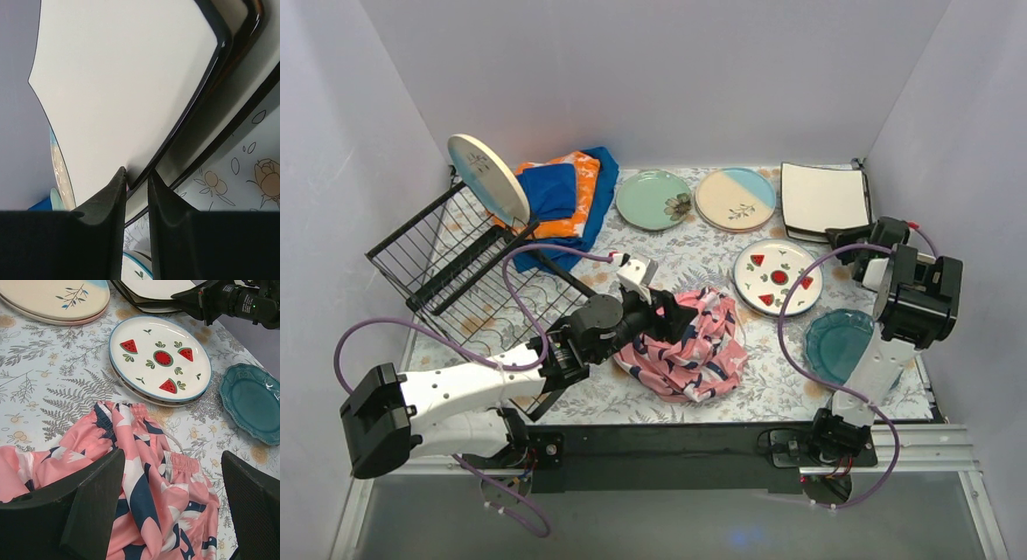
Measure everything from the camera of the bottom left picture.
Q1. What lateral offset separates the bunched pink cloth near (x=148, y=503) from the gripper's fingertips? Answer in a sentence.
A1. Laterally, the bunched pink cloth near (x=148, y=503) lies away from the gripper tips by 0.023 m to the left.

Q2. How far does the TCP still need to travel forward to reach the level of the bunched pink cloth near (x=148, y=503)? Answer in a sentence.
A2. Projected onto the approach axis, the distance from the fingertips to the bunched pink cloth near (x=148, y=503) comes to 0.008 m.

